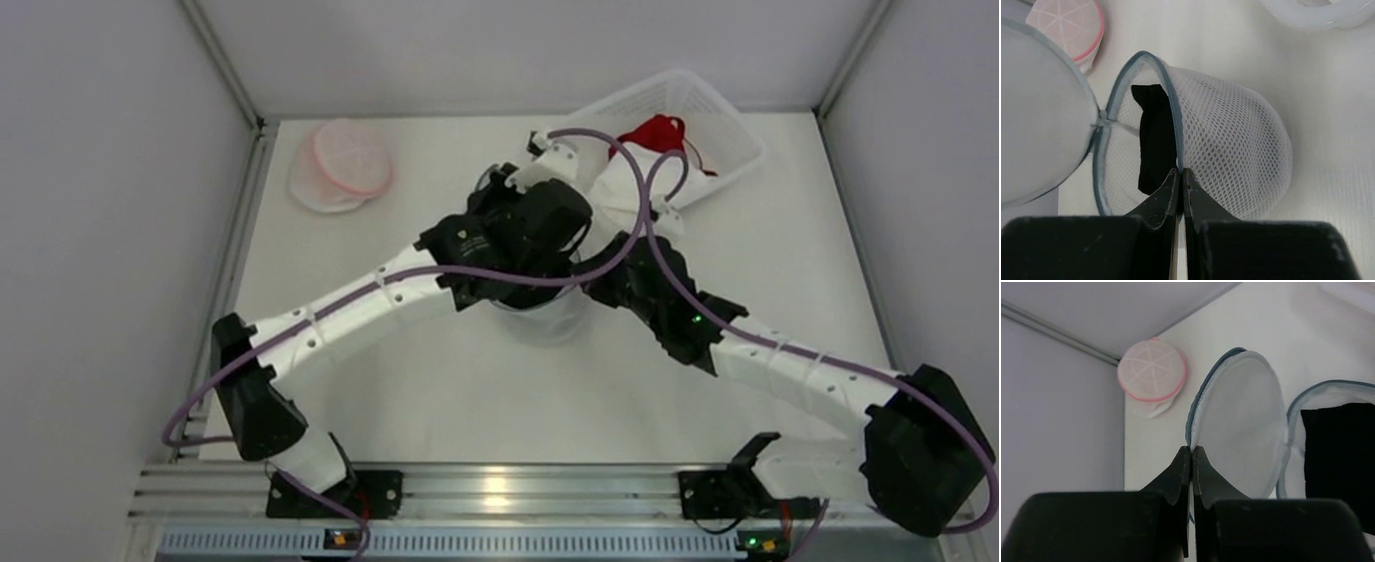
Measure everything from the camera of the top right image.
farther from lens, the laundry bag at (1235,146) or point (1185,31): point (1185,31)
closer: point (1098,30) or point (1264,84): point (1264,84)
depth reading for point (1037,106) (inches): 8
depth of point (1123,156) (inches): 10
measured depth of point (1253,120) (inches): 8
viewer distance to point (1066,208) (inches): 23
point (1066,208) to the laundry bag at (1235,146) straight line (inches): 22
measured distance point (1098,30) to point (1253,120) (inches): 17
